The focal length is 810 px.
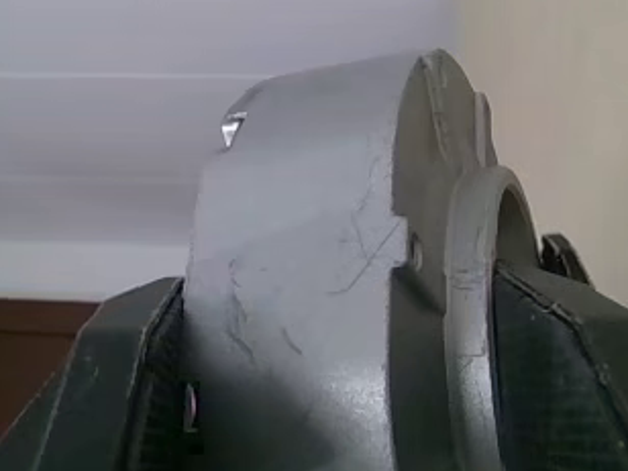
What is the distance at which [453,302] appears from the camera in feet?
0.300

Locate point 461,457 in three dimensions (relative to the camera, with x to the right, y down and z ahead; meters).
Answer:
(0.016, 0.024, 0.088)

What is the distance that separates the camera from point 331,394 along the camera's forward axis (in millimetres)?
81

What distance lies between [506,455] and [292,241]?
0.106ft

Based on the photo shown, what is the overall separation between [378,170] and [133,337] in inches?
1.26

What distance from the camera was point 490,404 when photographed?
8.7cm

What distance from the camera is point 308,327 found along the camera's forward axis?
8.3cm

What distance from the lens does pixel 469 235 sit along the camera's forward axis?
0.097m

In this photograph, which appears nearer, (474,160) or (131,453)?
(131,453)

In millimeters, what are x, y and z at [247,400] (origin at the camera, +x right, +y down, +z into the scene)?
(-7, 17, 84)

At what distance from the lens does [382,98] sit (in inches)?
3.89

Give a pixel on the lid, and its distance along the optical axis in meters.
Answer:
(300, 412), 0.083 meters

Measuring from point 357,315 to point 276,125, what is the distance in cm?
3.2

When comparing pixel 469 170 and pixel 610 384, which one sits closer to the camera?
pixel 610 384

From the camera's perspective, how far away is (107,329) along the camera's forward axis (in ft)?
0.265

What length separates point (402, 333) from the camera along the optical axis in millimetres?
83

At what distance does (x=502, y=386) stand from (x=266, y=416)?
26 mm

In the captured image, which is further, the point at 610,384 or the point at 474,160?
the point at 474,160
